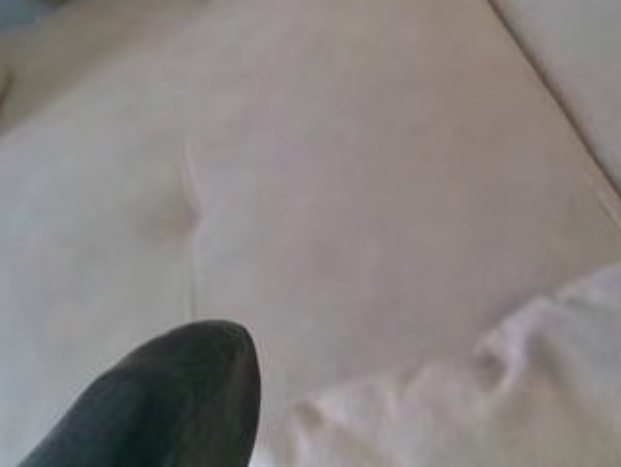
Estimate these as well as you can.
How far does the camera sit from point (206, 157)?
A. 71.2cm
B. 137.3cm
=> A
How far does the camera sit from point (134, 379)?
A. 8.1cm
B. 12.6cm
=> A
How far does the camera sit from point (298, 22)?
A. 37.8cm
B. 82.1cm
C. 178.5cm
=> B
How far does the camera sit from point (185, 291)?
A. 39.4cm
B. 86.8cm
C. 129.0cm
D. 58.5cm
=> D
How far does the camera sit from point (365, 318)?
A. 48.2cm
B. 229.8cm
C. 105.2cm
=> A
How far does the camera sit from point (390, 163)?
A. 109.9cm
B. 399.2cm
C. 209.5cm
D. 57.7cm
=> D
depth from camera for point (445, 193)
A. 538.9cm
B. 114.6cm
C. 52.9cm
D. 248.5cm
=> C
